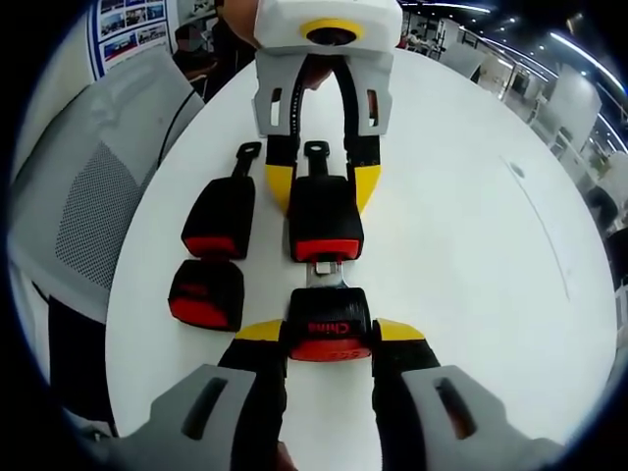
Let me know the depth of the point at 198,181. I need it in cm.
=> 20.6 centimeters from the camera.
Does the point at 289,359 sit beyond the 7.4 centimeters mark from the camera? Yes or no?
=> yes
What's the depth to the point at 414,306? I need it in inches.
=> It's about 5.6 inches away.
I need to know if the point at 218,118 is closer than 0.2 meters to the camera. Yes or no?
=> no
